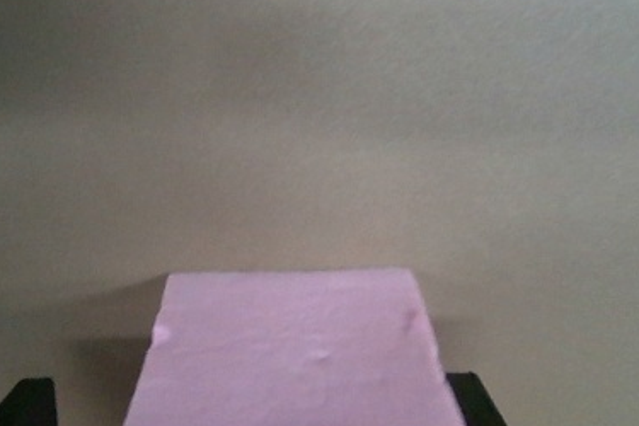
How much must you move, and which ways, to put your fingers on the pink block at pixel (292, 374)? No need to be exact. 10 millimeters right, 20 millimeters up and 36 millimeters back in the hand's frame.
